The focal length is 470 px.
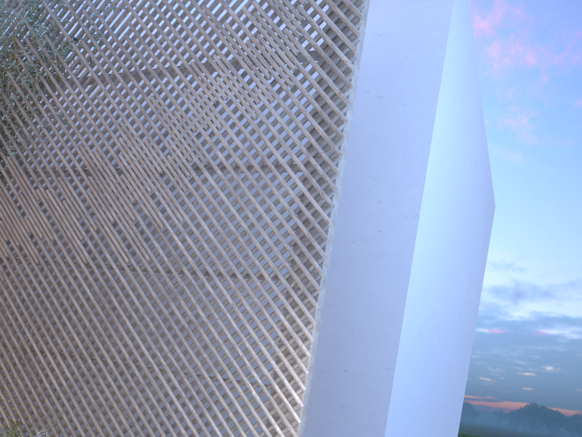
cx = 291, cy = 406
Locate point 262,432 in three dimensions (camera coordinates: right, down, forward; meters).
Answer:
(-0.20, 0.18, 3.31)

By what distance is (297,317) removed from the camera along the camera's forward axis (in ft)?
10.4

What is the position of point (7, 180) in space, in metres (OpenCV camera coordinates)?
(-2.51, -2.00, 4.14)

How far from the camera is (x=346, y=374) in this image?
13.4 ft

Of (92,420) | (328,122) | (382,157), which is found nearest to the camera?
(328,122)

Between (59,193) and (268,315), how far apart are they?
7.57 ft

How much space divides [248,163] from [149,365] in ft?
8.19

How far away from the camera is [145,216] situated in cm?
370

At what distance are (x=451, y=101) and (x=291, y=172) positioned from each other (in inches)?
83.0

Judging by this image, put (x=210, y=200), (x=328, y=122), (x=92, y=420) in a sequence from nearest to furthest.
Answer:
(x=328, y=122), (x=210, y=200), (x=92, y=420)

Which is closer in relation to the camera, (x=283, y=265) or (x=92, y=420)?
(x=283, y=265)

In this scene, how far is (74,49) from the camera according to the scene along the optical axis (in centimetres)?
390

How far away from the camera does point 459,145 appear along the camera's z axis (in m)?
4.81

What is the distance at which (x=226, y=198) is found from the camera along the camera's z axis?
133 inches

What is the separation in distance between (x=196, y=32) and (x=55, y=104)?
1.92 meters

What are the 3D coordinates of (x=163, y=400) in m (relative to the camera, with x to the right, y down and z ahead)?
(-0.96, -0.05, 3.53)

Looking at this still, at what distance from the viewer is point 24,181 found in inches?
161

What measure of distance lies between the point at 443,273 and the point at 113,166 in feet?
11.1

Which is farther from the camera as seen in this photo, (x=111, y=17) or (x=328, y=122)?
(x=111, y=17)

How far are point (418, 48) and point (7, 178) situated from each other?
12.2 feet

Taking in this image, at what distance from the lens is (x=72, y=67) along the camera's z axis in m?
3.99

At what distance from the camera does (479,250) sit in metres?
7.25

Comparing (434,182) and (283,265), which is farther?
(434,182)
